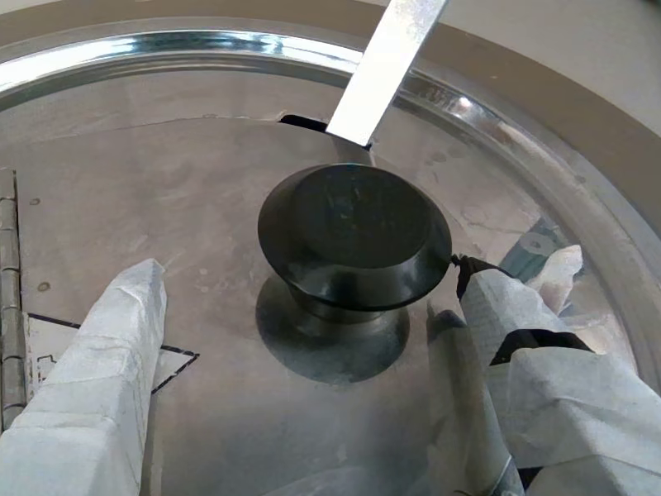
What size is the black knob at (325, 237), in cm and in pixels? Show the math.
Real span ≈ 4.1 cm
Endpoints: (259, 237), (449, 237)
Span in pixels = 449 − 259 = 190 px
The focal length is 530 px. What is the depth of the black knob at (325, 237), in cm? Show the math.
Distance from the camera = focal length × real span / span in pixels = 530 × 4.1 / 190 = 11.4 cm
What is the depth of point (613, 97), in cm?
19.0
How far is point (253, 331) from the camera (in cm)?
12.8
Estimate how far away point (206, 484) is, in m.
0.109
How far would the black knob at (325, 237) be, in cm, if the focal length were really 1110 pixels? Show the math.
Distance from the camera = focal length × real span / span in pixels = 1110 × 4.1 / 190 = 24.0 cm
